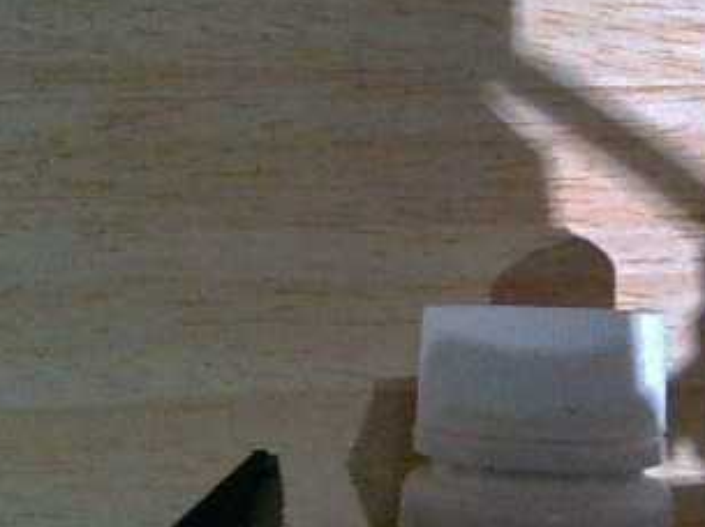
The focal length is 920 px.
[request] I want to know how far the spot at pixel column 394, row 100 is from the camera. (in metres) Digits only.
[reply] 0.119
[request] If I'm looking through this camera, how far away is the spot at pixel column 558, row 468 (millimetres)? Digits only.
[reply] 86
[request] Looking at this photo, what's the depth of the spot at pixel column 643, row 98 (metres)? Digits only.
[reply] 0.115
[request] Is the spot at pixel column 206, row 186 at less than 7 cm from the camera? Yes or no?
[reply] No.
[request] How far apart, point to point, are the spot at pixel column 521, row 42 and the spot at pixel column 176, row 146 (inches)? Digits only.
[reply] 1.8
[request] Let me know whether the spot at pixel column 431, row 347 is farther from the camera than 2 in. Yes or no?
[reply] Yes.
